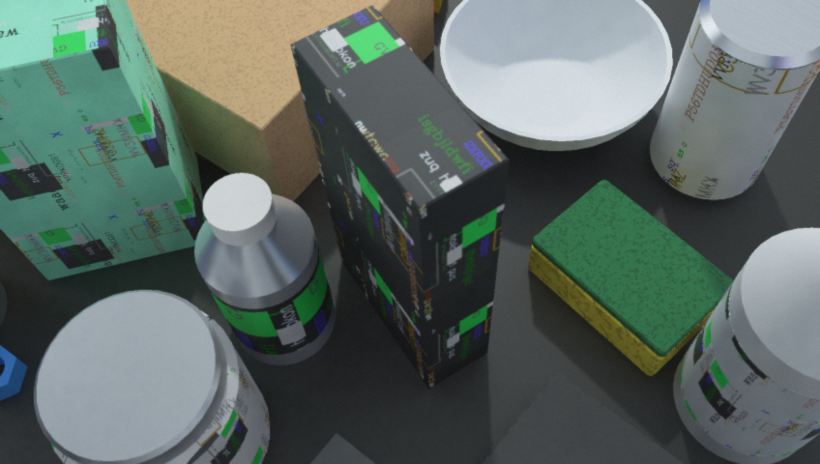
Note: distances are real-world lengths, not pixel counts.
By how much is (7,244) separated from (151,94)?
0.157 metres

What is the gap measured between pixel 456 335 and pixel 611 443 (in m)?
0.091

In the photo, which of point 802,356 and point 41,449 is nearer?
point 802,356

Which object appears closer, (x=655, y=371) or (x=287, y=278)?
(x=287, y=278)

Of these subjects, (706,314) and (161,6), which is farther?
(161,6)

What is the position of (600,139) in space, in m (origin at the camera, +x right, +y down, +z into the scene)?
(0.108, -0.053, 0.460)

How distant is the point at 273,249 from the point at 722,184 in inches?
10.38

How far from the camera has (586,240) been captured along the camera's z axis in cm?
43.4

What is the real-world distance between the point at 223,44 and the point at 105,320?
18.2 cm

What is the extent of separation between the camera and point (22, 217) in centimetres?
41.8

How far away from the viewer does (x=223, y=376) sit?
13.41 inches

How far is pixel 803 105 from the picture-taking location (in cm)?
51.6

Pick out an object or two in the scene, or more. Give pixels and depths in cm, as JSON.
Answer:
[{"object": "bowl", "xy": [556, 68], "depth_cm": 53.5}, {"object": "jar", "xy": [148, 387], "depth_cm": 33.2}]

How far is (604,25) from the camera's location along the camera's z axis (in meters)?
0.528

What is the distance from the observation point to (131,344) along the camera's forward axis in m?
0.342

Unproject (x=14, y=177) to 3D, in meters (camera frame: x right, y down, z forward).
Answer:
(-0.192, -0.027, 0.391)

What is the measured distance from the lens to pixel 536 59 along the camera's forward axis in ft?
1.769

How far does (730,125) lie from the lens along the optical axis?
419 millimetres
